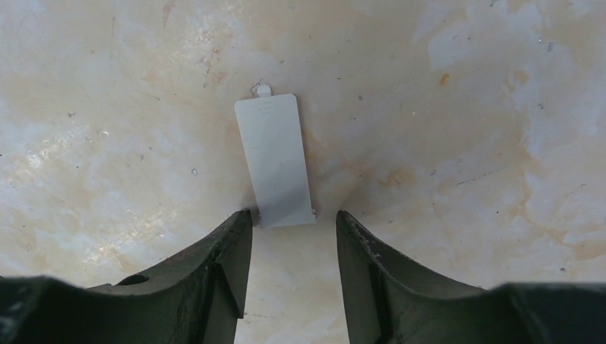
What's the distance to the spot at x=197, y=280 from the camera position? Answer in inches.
2.8
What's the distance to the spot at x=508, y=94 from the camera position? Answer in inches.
4.8
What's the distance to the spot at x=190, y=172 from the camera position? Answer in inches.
5.5
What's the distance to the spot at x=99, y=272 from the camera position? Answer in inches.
6.6
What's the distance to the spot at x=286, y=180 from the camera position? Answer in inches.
5.5
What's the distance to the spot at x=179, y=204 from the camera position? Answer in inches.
5.8
